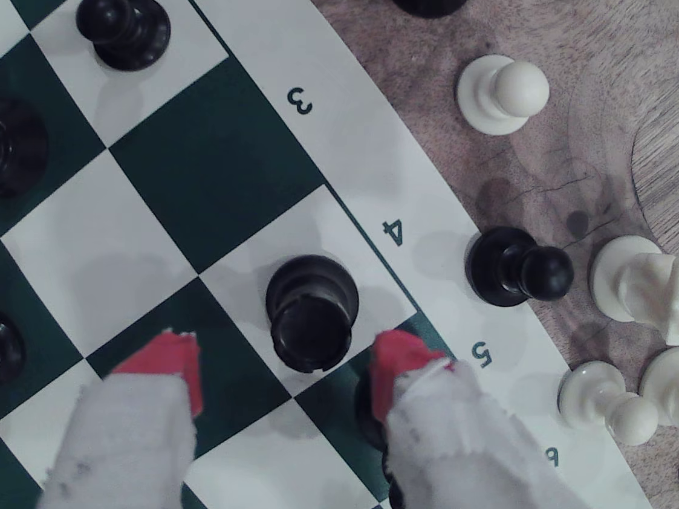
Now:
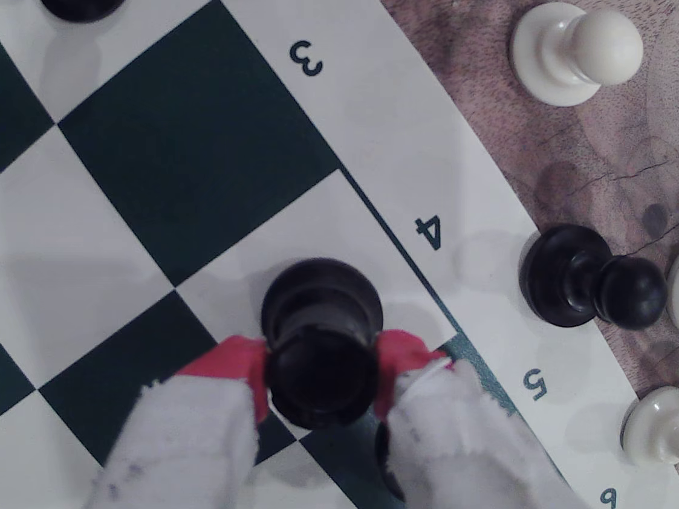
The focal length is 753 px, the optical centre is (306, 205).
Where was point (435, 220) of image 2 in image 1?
[398, 223]
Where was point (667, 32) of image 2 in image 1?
[587, 74]
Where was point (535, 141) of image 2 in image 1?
[476, 162]
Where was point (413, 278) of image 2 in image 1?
[382, 268]
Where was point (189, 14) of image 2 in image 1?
[212, 67]
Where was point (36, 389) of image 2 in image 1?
[84, 358]
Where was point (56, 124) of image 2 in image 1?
[107, 148]
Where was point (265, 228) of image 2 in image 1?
[268, 229]
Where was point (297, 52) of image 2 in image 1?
[293, 96]
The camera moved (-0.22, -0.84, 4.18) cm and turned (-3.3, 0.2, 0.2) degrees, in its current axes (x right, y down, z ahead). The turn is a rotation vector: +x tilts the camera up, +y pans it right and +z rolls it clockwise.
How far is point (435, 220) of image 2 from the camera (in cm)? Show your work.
In image 1: (398, 223)
Lens distortion: small
With the camera's turn undone = (398, 223) rotated by (3.3, -0.2, -0.2) degrees = (395, 179)
Parallax in y = 179 − 220 = -41 px
Pixels from centre = 179 − 205 = -26 px
Depth = (focal length × move down − pixels from centre × move ahead) / parallax = (753 × (-0.84) − (-26) × 4.18) / (-41) = (-632.52 − (-108.68)) / (-41) = -523.84 / (-41) = 12.8 cm
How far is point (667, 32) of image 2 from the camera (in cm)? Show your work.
In image 1: (587, 74)
Lens distortion: too large to triangulate
Estimated depth ≈ 12.6 cm
